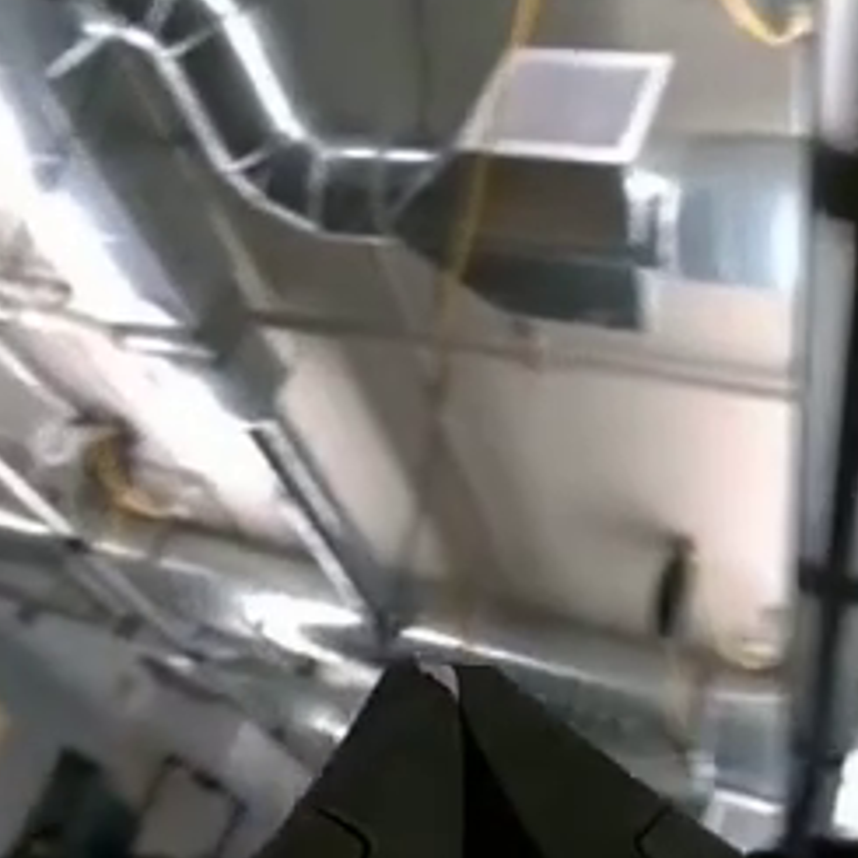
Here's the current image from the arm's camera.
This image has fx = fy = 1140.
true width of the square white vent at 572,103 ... 23 centimetres
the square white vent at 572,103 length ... 38 centimetres
